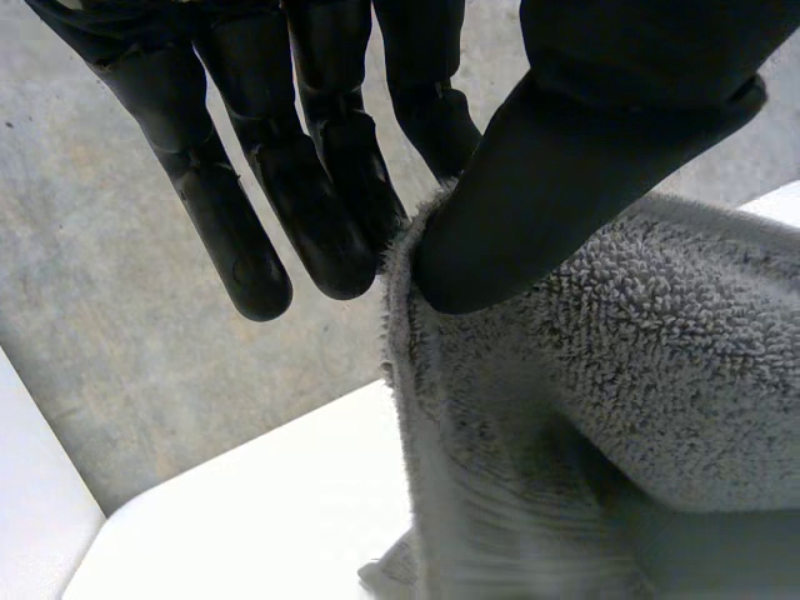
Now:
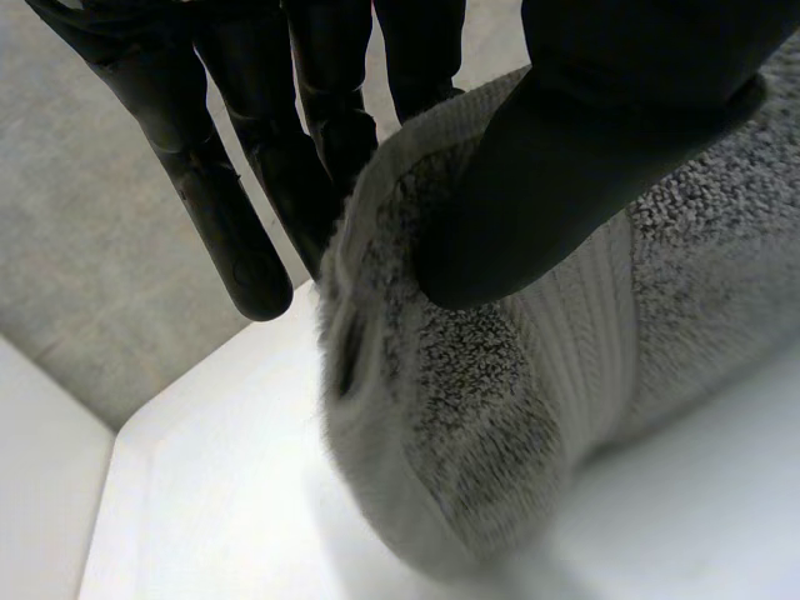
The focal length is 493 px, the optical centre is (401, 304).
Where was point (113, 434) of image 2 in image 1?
[103, 518]
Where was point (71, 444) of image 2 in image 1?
[52, 527]
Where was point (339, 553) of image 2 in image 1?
out of view
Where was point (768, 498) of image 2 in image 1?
out of view
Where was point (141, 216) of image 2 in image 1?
[196, 298]
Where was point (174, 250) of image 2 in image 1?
[219, 337]
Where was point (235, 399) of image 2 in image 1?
[232, 521]
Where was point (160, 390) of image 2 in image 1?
[166, 478]
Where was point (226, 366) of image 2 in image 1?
[237, 473]
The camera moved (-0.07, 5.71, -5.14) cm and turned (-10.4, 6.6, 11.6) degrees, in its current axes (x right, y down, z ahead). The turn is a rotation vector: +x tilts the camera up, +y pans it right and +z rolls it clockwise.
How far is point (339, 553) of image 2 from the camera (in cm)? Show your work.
Same point in image 1: out of view, so can't triangulate
Estimated depth ≈ 34.2 cm
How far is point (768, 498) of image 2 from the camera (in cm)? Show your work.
Same point in image 1: out of view, so can't triangulate
Estimated depth ≈ 25.7 cm
